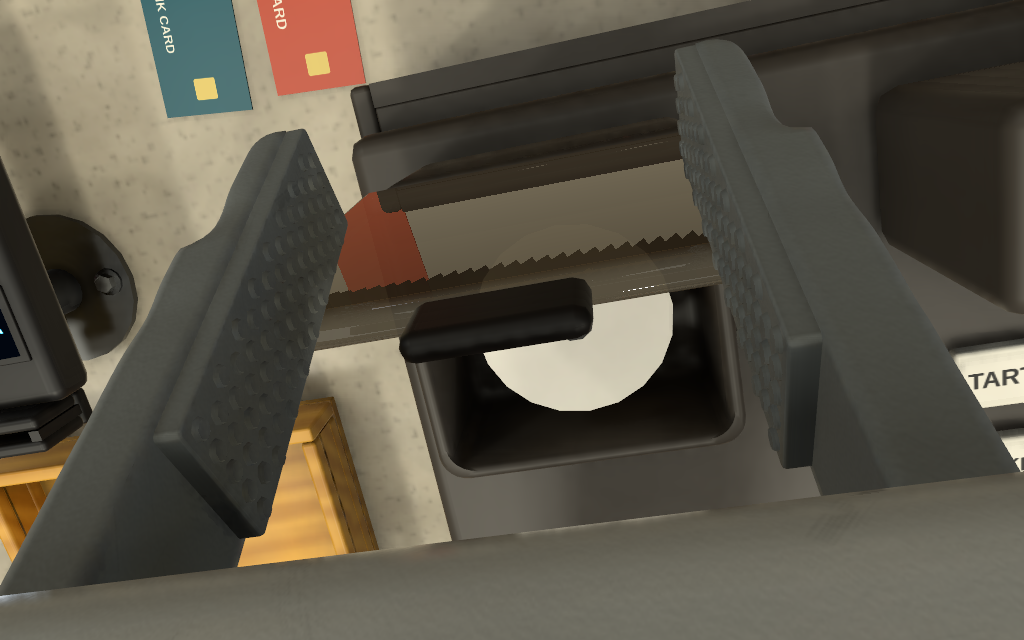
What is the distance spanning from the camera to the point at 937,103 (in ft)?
0.739

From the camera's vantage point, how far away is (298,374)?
0.115 metres

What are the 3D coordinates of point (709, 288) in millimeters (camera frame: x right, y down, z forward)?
(69, -11, 260)

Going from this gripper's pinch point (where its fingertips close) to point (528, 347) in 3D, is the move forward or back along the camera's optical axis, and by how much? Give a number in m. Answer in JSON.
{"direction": "forward", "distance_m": 0.120}

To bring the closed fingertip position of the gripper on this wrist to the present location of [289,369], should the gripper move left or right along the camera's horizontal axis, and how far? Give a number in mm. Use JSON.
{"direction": "left", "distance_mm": 31}

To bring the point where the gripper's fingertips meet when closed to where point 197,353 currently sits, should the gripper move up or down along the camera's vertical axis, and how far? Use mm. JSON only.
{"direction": "down", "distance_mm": 41}

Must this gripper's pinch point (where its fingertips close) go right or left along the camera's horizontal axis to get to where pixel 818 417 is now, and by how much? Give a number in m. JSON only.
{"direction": "right", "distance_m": 0.035}

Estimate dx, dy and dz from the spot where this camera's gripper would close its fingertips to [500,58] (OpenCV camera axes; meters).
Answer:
(-0.002, -0.071, 0.166)

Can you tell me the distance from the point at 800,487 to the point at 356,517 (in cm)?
29.9

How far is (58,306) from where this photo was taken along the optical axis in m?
0.428

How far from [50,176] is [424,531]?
33.8cm

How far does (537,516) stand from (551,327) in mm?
254

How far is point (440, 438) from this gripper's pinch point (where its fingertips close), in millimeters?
153

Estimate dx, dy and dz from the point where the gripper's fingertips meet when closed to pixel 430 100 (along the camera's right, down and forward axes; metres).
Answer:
(-0.032, -0.056, 0.174)

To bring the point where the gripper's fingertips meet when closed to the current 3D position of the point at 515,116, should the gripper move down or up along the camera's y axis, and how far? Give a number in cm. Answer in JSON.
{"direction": "up", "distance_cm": 4.2}

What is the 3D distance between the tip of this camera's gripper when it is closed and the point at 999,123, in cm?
13.7

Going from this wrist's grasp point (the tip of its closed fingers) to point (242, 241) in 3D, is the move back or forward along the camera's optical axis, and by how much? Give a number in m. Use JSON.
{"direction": "back", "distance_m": 0.032}

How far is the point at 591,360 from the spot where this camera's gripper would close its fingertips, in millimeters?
133

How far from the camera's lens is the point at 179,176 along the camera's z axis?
0.465 meters

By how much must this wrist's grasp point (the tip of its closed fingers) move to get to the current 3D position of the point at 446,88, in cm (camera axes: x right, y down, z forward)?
(-2.5, -6.0, 17.2)
